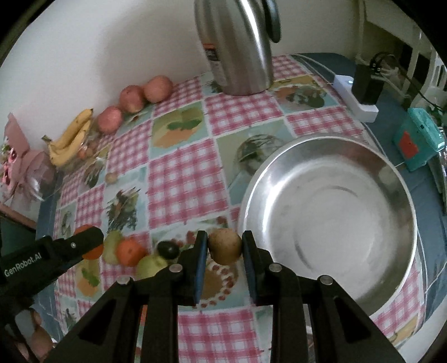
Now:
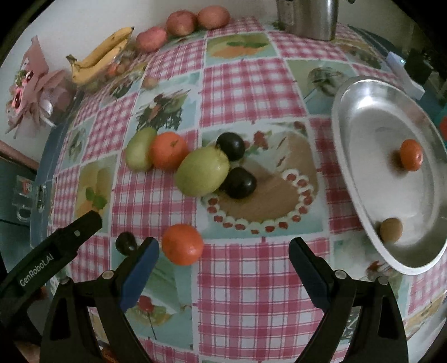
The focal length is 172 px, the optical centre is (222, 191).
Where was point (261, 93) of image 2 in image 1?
[191, 189]
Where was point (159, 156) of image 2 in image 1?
[123, 260]
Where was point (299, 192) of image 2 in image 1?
[222, 279]
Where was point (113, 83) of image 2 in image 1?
[85, 168]
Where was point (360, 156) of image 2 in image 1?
[281, 236]
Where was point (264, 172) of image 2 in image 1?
hidden
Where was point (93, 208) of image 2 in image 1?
[90, 285]
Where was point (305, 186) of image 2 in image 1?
[227, 274]
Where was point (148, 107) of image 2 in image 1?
[113, 203]
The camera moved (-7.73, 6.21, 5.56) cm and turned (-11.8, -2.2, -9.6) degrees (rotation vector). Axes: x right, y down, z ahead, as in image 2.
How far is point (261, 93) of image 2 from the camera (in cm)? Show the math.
In image 1: (191, 189)
Lens distortion: too large to triangulate
Estimated depth ≈ 18.2 cm
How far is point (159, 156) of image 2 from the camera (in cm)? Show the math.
In image 1: (123, 260)
Lens distortion: too large to triangulate
Estimated depth ≈ 15.3 cm
